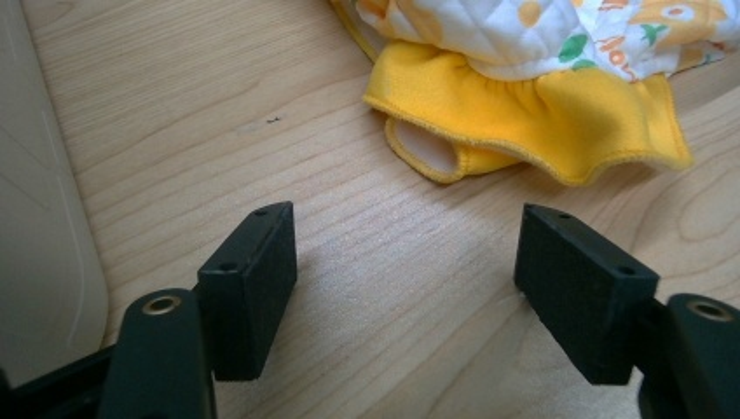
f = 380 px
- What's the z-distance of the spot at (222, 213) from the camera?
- I'd say 5in.
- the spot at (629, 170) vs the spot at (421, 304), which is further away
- Looks like the spot at (629, 170).
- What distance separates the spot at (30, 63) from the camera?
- Its depth is about 5in.
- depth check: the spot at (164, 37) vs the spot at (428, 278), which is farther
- The spot at (164, 37), by depth.
